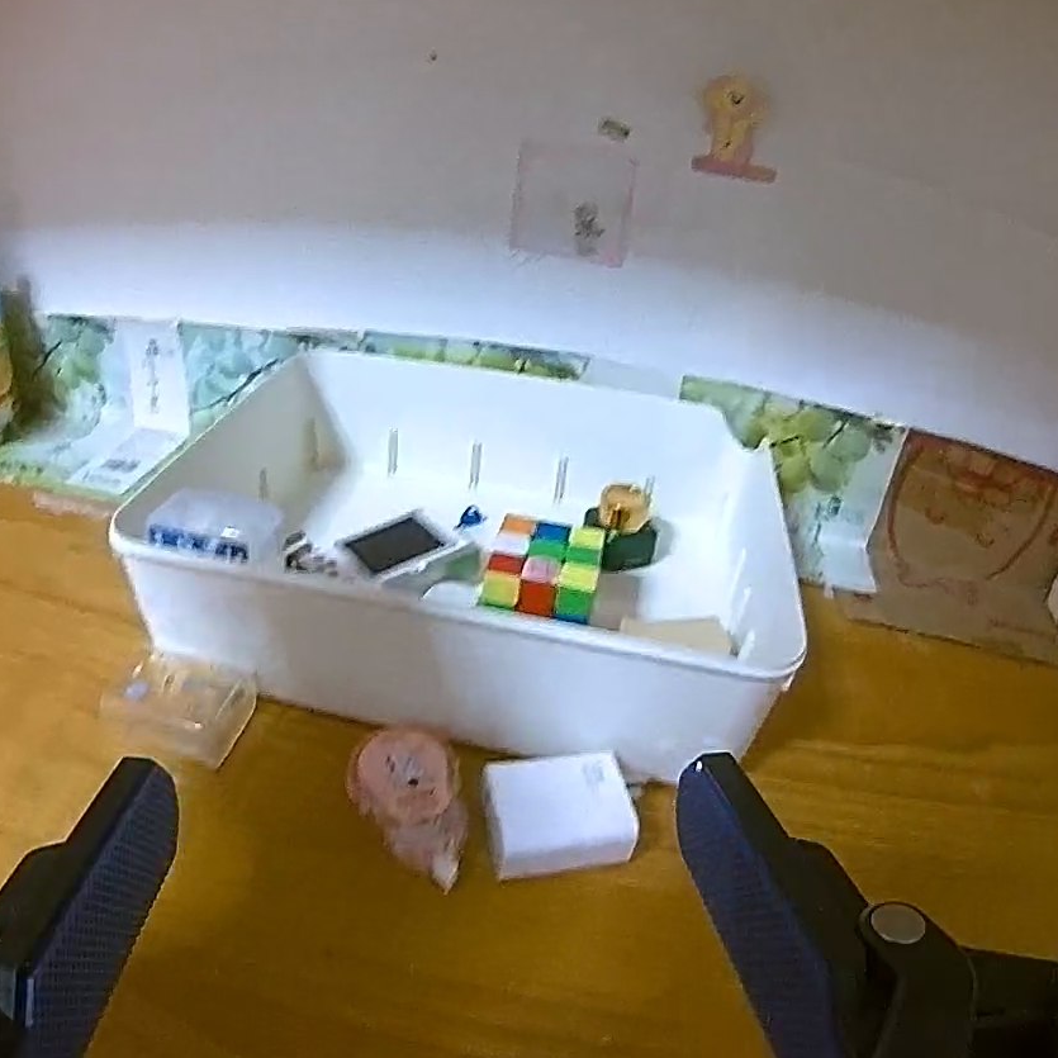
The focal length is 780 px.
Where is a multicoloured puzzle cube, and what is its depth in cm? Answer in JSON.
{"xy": [541, 568], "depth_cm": 37.8}
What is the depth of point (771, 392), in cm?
45.9
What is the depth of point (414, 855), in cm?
29.4
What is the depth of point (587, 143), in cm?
41.3
